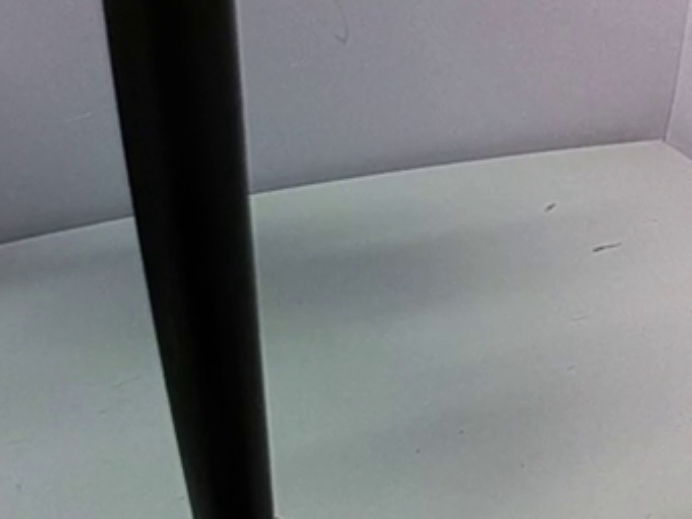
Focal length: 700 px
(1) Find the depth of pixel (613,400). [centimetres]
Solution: ~34.6 centimetres
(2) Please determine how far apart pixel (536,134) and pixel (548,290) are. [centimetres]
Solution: ~22.8 centimetres
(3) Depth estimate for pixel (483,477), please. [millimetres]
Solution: ~305 millimetres
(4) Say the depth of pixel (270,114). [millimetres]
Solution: ~522 millimetres
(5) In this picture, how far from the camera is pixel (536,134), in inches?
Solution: ~24.1 inches
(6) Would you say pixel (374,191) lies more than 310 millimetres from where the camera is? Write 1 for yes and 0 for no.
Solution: 1
